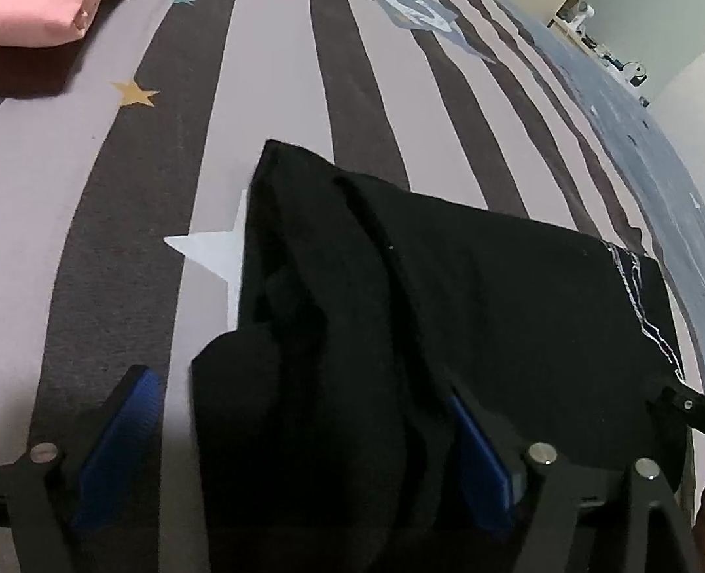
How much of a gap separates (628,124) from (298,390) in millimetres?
907

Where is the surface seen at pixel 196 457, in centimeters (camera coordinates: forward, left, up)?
(9.7, 4.1, -4.8)

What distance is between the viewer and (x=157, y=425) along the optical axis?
0.096 metres

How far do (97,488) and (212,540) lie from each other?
39 millimetres

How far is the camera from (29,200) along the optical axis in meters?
0.102

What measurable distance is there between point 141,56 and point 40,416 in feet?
0.554

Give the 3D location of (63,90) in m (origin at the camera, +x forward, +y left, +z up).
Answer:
(0.125, 0.122, 0.084)

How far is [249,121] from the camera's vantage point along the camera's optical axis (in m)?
0.163

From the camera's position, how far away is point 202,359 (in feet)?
0.357

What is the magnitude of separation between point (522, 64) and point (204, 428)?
52.7 centimetres

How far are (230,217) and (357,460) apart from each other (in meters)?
0.092

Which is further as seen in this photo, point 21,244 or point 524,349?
point 524,349

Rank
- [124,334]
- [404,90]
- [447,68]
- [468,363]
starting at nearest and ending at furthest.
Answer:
[124,334]
[468,363]
[404,90]
[447,68]

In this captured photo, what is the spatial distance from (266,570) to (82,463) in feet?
0.180

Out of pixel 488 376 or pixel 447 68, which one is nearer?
pixel 488 376

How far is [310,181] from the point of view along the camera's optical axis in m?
0.136

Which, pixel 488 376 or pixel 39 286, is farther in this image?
pixel 488 376

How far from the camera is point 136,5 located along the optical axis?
0.171 meters

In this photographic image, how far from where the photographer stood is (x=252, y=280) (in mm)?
126

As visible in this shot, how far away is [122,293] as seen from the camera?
107 mm

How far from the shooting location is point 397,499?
9.4 centimetres

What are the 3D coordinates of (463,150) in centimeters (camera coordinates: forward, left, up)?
(23.9, -7.2, 8.4)

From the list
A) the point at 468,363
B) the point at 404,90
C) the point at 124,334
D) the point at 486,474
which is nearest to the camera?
the point at 486,474
